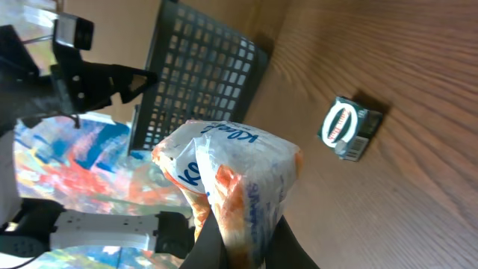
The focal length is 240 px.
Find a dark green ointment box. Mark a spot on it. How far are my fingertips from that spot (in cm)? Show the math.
Where the fingertips would meet: at (236, 222), depth ~ 9.5 cm
Dark green ointment box: at (352, 122), depth ~ 27.8 cm
Forward = object depth - fingertip depth = 27.8 - 9.5 = 18.3 cm
Right of the fingertips ~ 13.4 cm
Down from the fingertips ~ -4.8 cm
Distance = sqrt(forward**2 + right**2 + down**2) = sqrt(18.3**2 + 13.4**2 + (-4.8)**2) = 23.2 cm
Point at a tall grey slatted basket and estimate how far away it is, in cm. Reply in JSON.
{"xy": [208, 63], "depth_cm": 57.8}
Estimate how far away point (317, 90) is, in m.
0.399
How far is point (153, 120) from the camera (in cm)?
61.7
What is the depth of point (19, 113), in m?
0.350
